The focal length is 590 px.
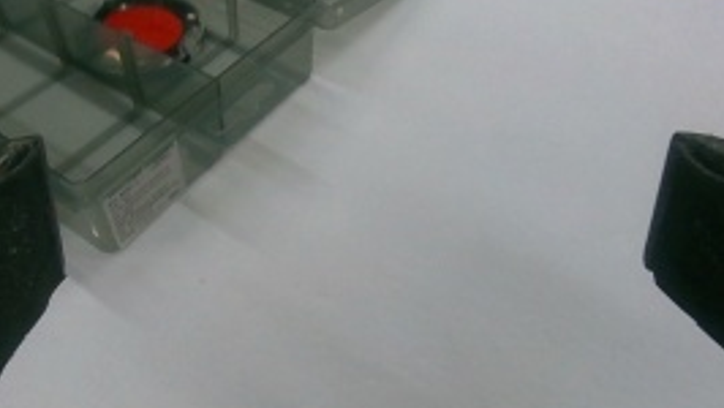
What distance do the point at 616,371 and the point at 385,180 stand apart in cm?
10.3

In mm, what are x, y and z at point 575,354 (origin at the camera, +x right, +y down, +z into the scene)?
(66, 47, 194)

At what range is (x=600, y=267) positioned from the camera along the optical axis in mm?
216

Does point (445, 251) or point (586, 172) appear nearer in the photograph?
point (445, 251)

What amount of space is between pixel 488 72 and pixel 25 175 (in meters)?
0.245

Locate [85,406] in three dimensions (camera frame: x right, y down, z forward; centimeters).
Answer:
(-8.3, 6.1, 17.4)

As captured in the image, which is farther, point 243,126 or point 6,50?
point 6,50

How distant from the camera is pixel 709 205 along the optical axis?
3.11 inches

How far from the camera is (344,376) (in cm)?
18.7

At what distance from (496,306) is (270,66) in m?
0.124

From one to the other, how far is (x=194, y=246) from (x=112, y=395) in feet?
0.189

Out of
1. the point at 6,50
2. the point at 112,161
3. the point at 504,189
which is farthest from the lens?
the point at 6,50

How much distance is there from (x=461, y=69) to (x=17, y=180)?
24.2cm

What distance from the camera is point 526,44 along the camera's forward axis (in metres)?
0.301

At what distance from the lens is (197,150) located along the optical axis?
219mm

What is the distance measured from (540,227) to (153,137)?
143 mm

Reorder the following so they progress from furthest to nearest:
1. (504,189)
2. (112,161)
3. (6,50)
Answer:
(6,50), (504,189), (112,161)

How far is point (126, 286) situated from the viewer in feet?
0.655

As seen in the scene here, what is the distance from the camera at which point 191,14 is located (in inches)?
11.27

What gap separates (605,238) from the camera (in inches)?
8.84

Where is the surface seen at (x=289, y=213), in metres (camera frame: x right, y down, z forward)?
(-0.028, 0.003, 0.225)

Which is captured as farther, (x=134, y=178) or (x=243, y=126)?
(x=243, y=126)

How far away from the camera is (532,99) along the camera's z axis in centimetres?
27.5
